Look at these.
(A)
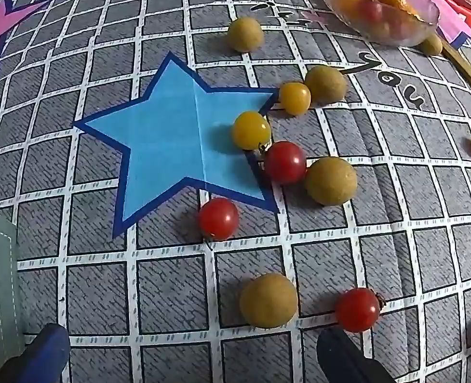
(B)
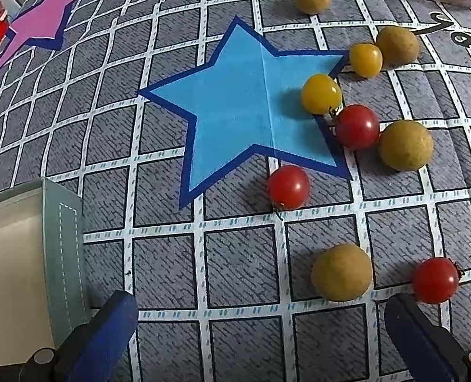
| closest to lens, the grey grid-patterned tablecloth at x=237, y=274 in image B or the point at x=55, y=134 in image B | grey grid-patterned tablecloth at x=237, y=274 in image B |
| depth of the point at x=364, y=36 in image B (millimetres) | 166 |
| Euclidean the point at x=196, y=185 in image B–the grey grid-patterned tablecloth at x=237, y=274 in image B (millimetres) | 50 |
